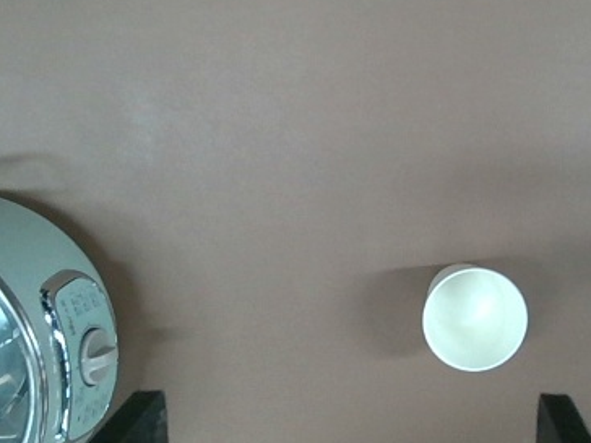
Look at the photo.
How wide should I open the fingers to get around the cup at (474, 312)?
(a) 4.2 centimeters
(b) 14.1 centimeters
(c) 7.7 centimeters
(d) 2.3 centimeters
(c)

